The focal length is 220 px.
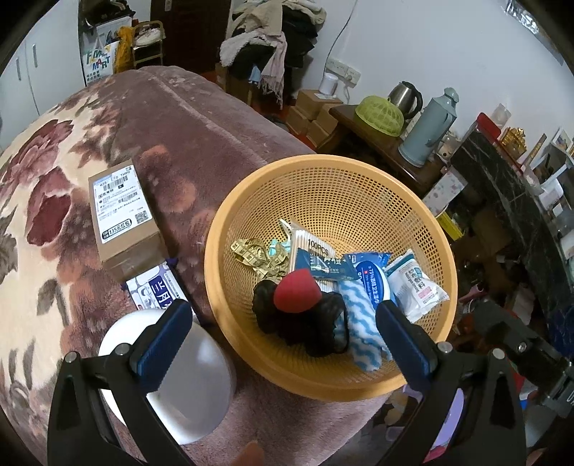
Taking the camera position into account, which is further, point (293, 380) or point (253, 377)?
point (253, 377)

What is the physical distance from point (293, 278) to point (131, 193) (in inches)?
9.63

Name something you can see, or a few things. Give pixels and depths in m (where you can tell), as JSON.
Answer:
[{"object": "printed tissue pack", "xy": [158, 290], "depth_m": 0.240}, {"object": "cardboard parcel", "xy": [123, 218], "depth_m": 0.223}, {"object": "black mesh pouf", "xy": [305, 326]}, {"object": "red sponge", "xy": [297, 290], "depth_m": 0.196}, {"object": "orange mesh basket", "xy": [358, 179]}, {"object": "white packet", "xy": [416, 286], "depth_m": 0.217}]

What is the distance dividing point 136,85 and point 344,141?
945 millimetres

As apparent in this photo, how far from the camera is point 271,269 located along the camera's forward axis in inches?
9.14

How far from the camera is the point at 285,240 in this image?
0.958 feet

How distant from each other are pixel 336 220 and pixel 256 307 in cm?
18.3

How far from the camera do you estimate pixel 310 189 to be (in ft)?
0.966

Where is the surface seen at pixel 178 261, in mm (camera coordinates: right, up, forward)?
(-154, -32, 288)

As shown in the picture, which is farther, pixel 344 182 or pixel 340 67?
pixel 340 67

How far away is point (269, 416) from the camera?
19.6cm

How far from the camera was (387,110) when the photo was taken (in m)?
0.820

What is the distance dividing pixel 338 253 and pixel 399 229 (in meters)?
0.096

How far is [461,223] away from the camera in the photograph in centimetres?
71.8

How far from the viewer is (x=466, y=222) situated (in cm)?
71.4

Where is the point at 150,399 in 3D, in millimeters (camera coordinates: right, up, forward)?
(-83, -98, 89)

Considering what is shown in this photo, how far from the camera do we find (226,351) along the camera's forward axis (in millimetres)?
234

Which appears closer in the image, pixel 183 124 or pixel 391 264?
pixel 391 264
